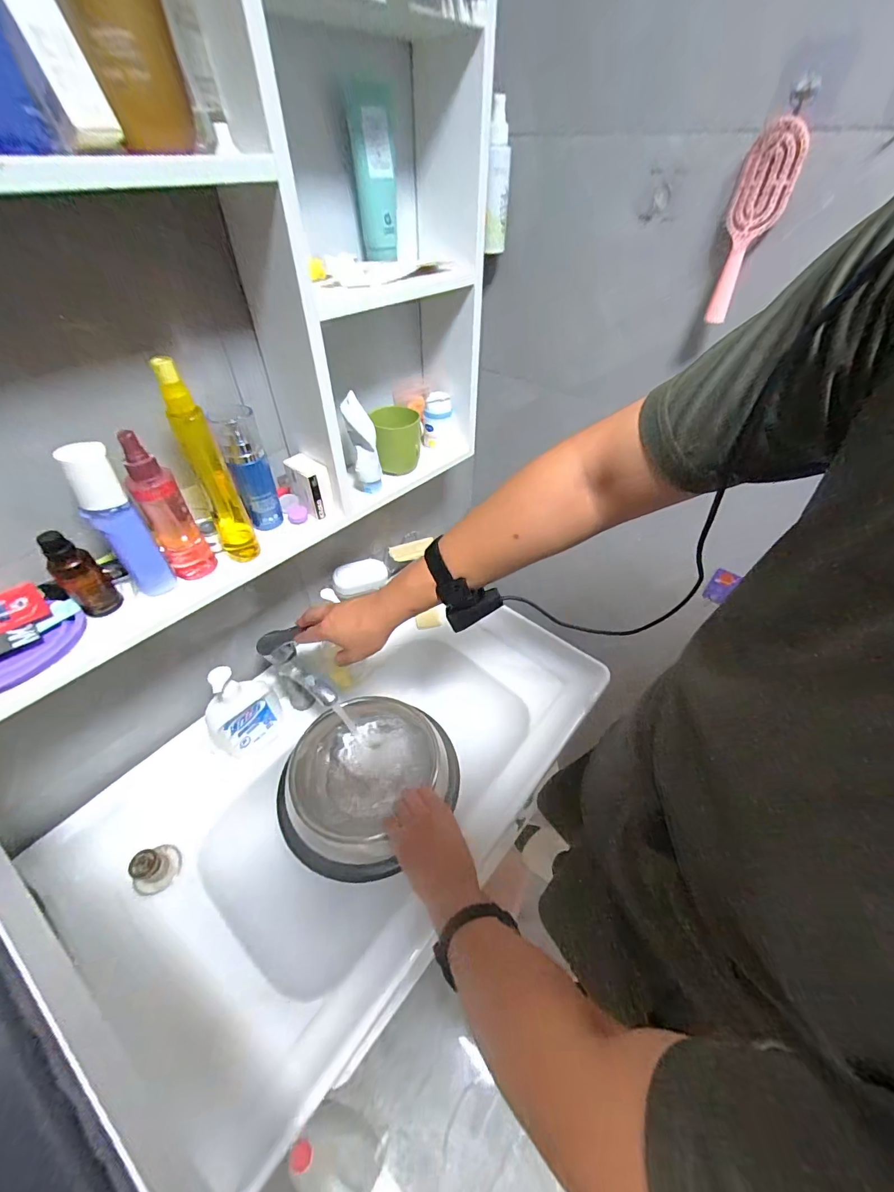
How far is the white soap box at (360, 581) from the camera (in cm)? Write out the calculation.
Endpoints: (332, 587), (388, 571)
Actual span ~ 10.2 cm
Apparent span = sqrt((388 - 332)**2 + (587 - 571)**2) = 58 px
Focal length ~ 430 px
Distance from the camera = focal length * actual span / apparent span = 430 * 10.2 / 58 = 75.6 cm
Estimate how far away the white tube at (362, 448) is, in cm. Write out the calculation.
Endpoints: (350, 390), (374, 492)
Actual span ~ 14.0 cm
Apparent span = sqrt((374 - 350)**2 + (492 - 390)**2) = 105 px
Distance from the camera = focal length * actual span / apparent span = 430 * 14.0 / 105 = 57.3 cm
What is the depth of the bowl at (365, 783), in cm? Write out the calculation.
Endpoints: (364, 696), (364, 883)
Actual span ~ 28.5 cm
Apparent span = 883 - 696 = 187 px
Distance from the camera = focal length * actual span / apparent span = 430 * 28.5 / 187 = 65.5 cm
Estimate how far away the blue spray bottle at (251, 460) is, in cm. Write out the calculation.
Endpoints: (225, 406), (273, 529)
Actual span ~ 15.7 cm
Apparent span = sqrt((273 - 225)**2 + (529 - 406)**2) = 132 px
Distance from the camera = focal length * actual span / apparent span = 430 * 15.7 / 132 = 51.1 cm
